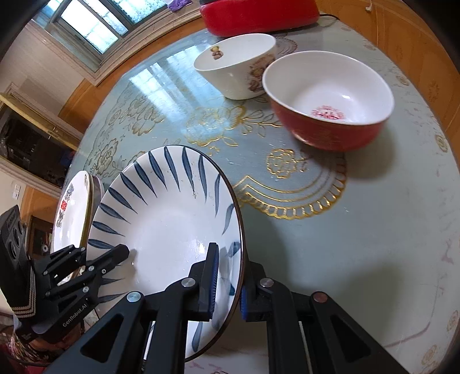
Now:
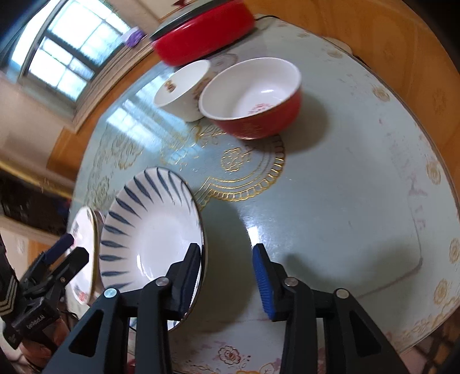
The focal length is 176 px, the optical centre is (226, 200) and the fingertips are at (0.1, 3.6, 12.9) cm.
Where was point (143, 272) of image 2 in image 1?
[138, 269]
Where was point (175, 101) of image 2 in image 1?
[221, 70]
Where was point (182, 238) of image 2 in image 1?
[194, 240]
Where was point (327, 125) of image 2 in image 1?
[394, 159]
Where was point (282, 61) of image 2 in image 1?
[372, 72]
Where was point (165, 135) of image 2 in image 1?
[192, 108]
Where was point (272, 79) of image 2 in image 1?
[353, 85]
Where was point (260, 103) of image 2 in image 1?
[326, 105]
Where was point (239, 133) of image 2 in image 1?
[306, 135]
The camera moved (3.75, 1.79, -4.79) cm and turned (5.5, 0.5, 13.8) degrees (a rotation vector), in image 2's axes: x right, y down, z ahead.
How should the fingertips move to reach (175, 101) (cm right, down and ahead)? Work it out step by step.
Same point in image 1: (221, 70)
Lens distortion: too large to triangulate
Estimated depth ≈ 20.4 cm
Right of the camera ≈ -6.9 cm
Down from the camera ≈ -13.3 cm
From the fingertips = (right, down, depth) − fingertips = (-6.9, -13.3, 20.4) − (0.1, 3.6, 12.9) = (-7.0, -16.9, 7.5) cm
Would the fingertips close on that exact spot? no
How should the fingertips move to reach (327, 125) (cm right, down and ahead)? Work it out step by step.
Same point in image 1: (394, 159)
Lens distortion: too large to triangulate
Estimated depth ≈ 17.6 cm
Right of the camera ≈ 12.4 cm
Down from the camera ≈ -9.2 cm
From the fingertips = (right, down, depth) − fingertips = (12.4, -9.2, 17.6) − (0.1, 3.6, 12.9) = (12.3, -12.8, 4.7) cm
Would the fingertips close on that exact spot? no
